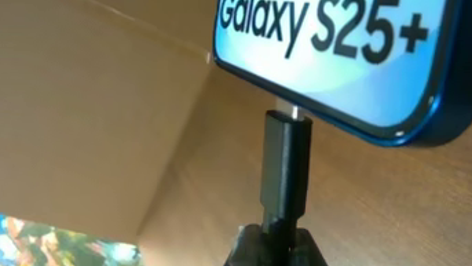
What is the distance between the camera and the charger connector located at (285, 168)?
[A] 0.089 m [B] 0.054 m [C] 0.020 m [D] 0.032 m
A
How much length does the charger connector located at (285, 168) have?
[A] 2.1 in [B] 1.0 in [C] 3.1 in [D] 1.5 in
B
